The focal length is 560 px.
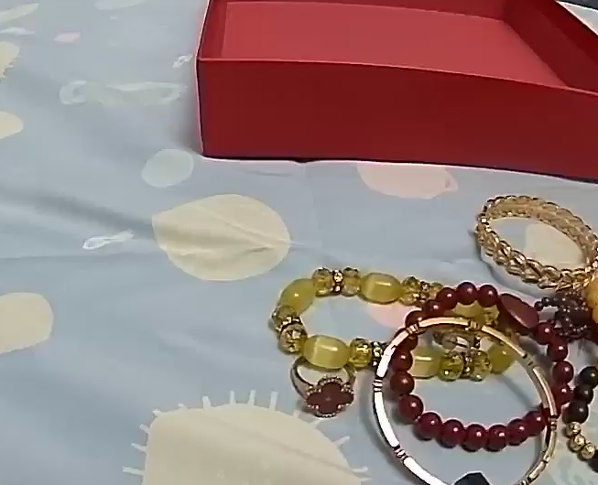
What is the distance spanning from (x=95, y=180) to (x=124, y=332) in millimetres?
91

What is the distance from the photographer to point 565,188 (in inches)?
10.30

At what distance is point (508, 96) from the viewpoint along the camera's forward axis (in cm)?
23.8

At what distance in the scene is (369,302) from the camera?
19.8 centimetres

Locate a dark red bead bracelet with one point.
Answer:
(478, 368)

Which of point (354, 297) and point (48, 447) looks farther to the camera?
point (354, 297)

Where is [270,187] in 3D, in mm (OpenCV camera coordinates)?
(-12, -24, 242)

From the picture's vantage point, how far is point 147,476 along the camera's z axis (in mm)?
142

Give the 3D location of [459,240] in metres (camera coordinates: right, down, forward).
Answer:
(0.066, -0.002, 0.225)

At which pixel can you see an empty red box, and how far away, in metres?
[418, 130], 0.249 metres

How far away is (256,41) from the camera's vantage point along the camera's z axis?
0.364 metres

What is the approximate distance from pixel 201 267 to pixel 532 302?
126 mm

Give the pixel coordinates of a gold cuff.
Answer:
(538,251)

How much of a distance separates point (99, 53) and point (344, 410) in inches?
11.81

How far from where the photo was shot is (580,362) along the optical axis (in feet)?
0.602

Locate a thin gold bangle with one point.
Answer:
[464, 450]

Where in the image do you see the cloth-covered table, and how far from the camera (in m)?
(6, 295), 0.190 m

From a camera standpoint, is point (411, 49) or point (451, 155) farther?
point (411, 49)

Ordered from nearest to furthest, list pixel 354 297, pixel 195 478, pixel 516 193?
pixel 195 478 < pixel 354 297 < pixel 516 193

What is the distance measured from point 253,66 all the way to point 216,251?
0.258ft

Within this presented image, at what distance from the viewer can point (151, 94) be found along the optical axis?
304mm

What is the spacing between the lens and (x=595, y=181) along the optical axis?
10.68 inches
